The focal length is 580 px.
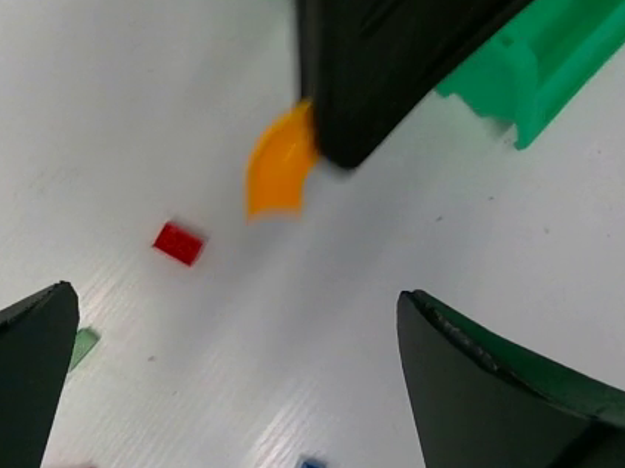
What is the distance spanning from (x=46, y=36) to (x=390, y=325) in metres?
0.256

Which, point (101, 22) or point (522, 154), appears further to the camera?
point (522, 154)

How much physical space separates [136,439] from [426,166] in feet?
0.747

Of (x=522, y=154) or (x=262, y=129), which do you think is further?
(x=522, y=154)

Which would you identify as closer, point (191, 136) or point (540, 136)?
point (191, 136)

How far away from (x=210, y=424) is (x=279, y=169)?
20.7 cm

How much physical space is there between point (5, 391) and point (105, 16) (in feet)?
0.884

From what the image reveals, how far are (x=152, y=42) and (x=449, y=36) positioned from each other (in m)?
0.222

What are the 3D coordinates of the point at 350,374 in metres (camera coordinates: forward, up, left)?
(0.335, -0.080, -0.021)

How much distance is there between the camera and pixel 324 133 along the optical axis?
0.153m

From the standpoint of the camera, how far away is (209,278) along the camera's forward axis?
1.055ft

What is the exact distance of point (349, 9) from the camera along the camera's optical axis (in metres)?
0.140

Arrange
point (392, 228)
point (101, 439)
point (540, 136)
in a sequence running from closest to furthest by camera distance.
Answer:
point (101, 439)
point (392, 228)
point (540, 136)

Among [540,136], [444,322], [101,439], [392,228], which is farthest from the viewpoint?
[540,136]

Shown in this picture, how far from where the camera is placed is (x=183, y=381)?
316 millimetres

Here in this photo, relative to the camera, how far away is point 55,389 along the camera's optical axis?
13.2 cm

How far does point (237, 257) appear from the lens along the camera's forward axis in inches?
12.81

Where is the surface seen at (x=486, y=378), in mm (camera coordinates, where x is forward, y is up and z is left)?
(96, -23, -28)

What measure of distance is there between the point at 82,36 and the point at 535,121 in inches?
10.06

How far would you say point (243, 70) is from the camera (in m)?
0.332

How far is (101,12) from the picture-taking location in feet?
1.041

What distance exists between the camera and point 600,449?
66mm

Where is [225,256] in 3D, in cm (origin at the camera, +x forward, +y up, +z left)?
(32.4, -1.3, 5.0)
